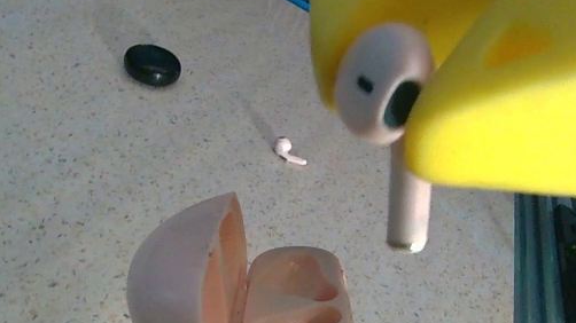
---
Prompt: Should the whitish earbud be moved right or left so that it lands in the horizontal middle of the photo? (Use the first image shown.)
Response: left

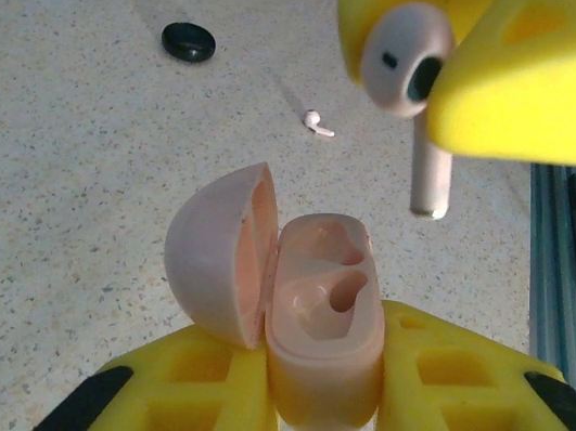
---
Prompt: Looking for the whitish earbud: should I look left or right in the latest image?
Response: right

